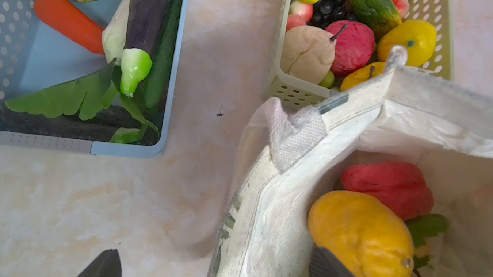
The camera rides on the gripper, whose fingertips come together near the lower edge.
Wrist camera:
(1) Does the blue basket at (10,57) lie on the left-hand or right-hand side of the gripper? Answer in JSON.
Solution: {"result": "left"}
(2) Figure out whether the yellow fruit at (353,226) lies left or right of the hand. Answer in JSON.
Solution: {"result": "right"}
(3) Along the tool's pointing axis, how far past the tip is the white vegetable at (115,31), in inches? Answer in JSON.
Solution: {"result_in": 8.6}
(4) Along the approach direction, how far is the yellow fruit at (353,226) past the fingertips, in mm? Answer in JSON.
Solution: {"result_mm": 76}
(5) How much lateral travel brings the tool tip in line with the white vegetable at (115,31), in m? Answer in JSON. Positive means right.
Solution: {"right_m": -0.102}
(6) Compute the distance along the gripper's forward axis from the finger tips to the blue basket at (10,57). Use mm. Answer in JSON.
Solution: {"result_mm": 233}
